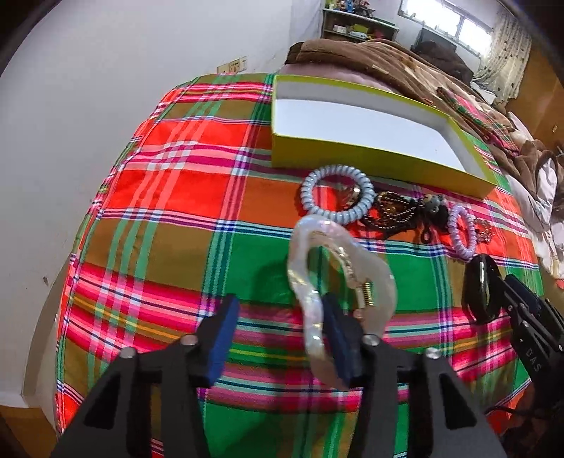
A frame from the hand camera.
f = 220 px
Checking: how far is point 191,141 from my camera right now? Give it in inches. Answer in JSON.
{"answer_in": 7}

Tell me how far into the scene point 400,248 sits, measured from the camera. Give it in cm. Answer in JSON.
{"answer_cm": 15}

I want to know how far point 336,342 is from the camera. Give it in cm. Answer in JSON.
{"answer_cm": 8}

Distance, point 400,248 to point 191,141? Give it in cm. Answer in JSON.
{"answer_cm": 21}

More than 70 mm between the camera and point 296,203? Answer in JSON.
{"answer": true}

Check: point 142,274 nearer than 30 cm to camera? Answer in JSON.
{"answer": true}

